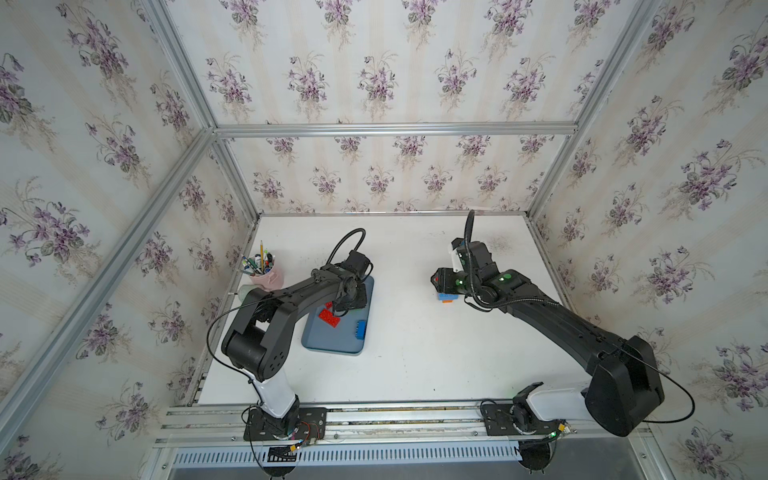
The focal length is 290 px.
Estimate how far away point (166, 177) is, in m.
0.772
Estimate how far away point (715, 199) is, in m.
0.610
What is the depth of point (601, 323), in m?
0.914
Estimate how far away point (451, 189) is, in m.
1.208
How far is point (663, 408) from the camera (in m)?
0.444
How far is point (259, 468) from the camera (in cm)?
68.8
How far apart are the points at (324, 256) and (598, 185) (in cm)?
95.0
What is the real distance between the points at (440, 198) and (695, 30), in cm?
80.6
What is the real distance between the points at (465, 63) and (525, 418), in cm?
94.4
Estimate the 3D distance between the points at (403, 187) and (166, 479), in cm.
110.1
